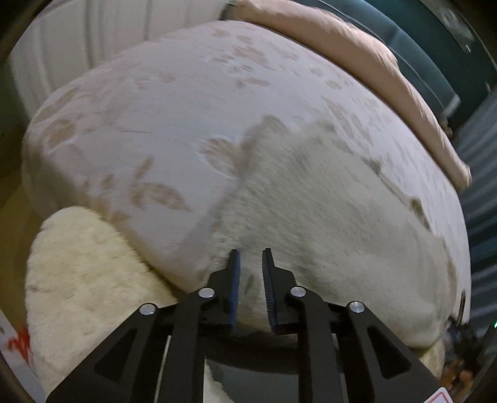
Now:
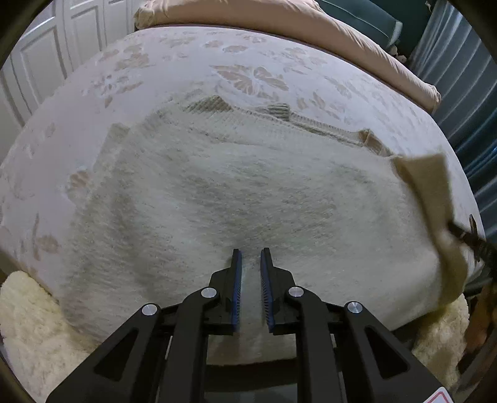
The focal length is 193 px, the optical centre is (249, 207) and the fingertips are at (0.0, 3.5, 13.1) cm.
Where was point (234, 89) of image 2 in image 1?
[342, 130]
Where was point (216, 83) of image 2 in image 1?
[330, 118]
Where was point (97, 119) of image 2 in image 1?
[232, 96]
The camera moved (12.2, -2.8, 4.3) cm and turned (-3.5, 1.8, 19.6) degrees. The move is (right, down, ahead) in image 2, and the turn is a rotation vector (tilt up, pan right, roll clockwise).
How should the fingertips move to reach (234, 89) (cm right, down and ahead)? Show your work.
In image 1: (342, 130)
Lens distortion: too large to triangulate
Depth ~ 25.3 cm
Right of the camera ~ -2.3 cm
Down from the camera ~ -18.0 cm
Offset = (right, down, depth) - fingertips = (-2.3, -18.0, 25.3) - (0.0, 3.5, 13.1) = (-2.3, -21.5, 12.2) cm
If I closed now, would that point be between the fingertips? no
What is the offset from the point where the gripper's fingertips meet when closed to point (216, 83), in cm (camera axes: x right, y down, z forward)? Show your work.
In image 1: (330, 118)
Lens distortion: too large to triangulate
Depth ~ 25.3 cm
Right of the camera ~ -5.1 cm
Down from the camera ~ -19.4 cm
Offset = (right, down, depth) - fingertips = (-5.1, -19.4, 25.3) - (0.0, 3.5, 13.1) = (-5.1, -22.9, 12.2) cm
If I closed now, would that point be between the fingertips? no
